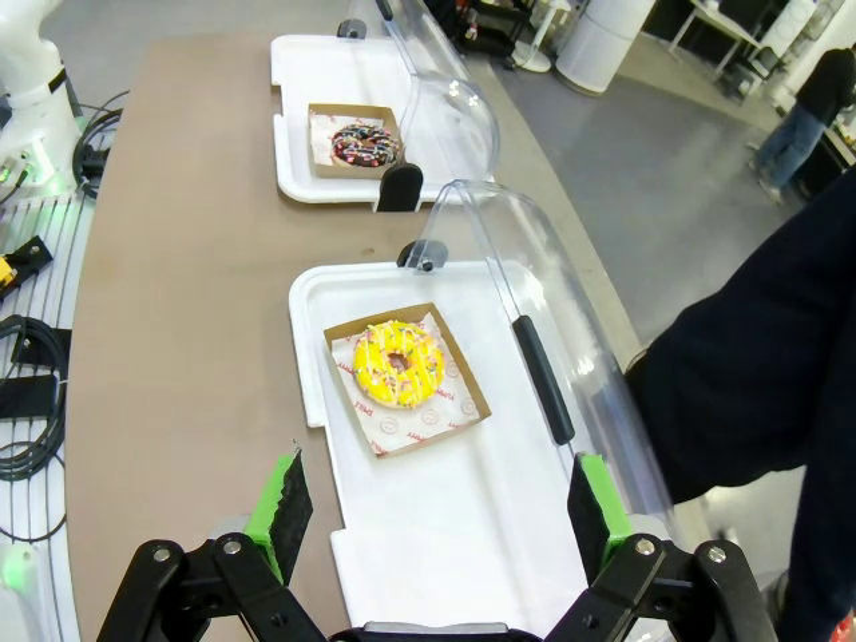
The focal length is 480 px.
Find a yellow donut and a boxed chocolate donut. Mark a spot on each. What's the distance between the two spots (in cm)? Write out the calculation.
Yellow donut: pixel (396, 355), depth ≈ 48.7 cm
Boxed chocolate donut: pixel (355, 139), depth ≈ 62.7 cm
Offset in the image plane ≈ 29.6 cm
Depth offset = 62.7 - 48.7 = 14.0 cm
Distance = √(offset in the image plane² + depth offset²) = √(29.6² + 14.0²) = 32.7 cm
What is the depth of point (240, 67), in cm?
72.1
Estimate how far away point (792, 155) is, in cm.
292.0
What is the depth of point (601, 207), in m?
2.33
